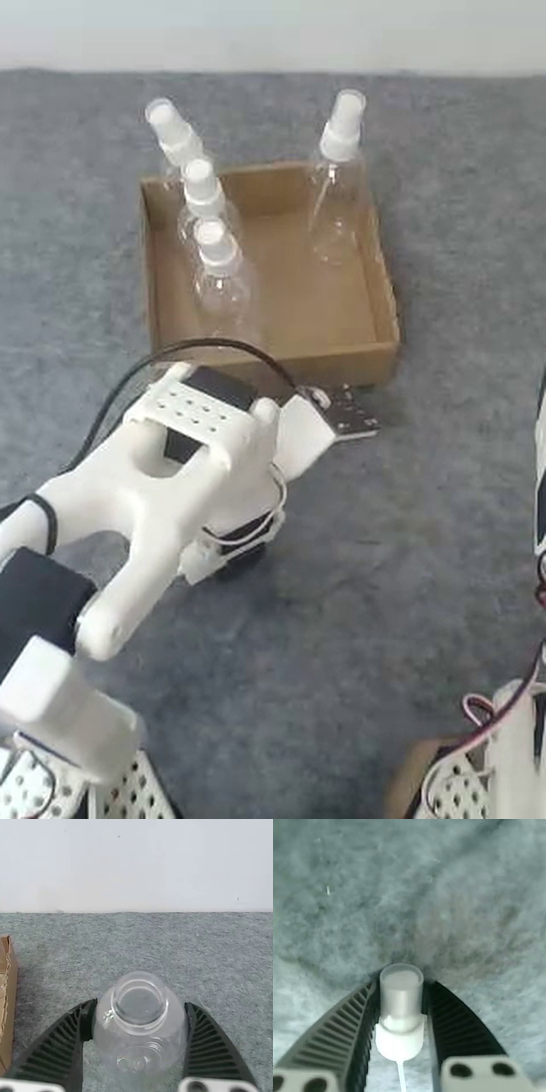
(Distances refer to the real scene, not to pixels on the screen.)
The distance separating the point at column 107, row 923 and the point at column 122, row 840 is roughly 147 mm.
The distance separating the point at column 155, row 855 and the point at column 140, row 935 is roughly 146 mm.
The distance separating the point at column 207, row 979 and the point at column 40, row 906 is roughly 340 mm.
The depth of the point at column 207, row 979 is 408 mm.
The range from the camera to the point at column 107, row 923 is 488 mm.
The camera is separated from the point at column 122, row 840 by 435 mm.
